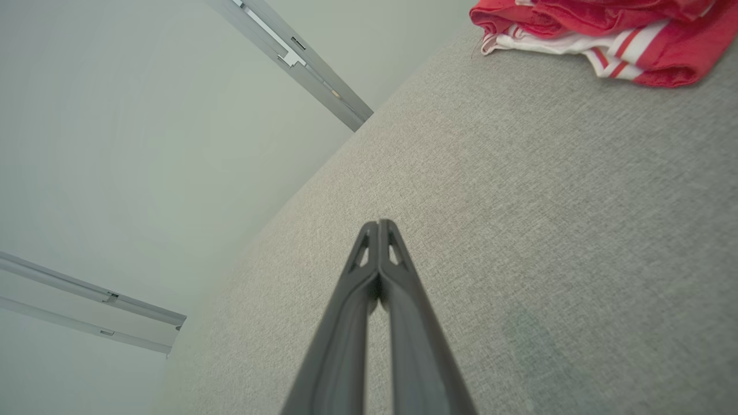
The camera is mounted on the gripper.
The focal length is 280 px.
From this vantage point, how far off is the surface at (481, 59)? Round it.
Its depth is about 11 in.
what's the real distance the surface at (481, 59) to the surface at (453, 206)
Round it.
Close to 7 in.
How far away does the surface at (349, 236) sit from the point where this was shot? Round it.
11 in.
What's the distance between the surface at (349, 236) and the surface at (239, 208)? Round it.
roughly 26 in
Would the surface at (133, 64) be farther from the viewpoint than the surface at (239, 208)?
no
